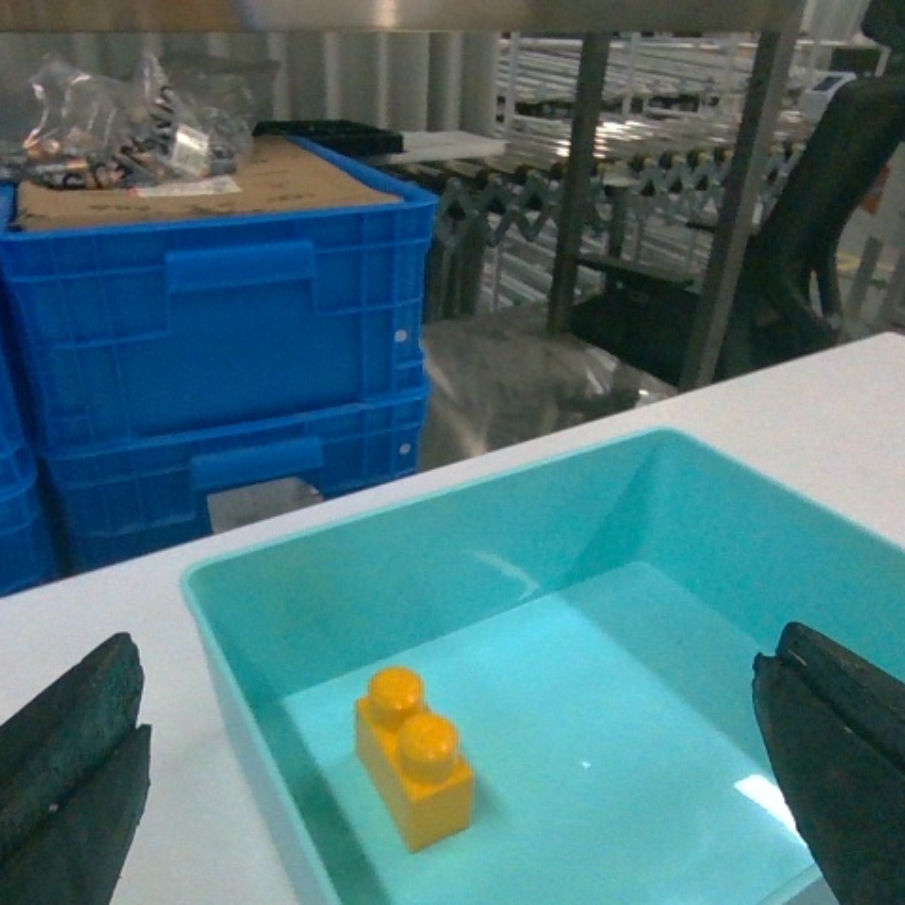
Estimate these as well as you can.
Lateral shift needed to align the end effector with the blue box at pixel (234, 632)? Answer in a sentence.

The arm's lateral step to align the jaws with the blue box at pixel (234, 632) is 0.086 m left.

How deep is the blue box at pixel (234, 632) relative to the fingertips, in the gripper's pointing direction? Answer in a sentence.

To be level with the blue box at pixel (234, 632), the gripper must still advance 0.208 m.

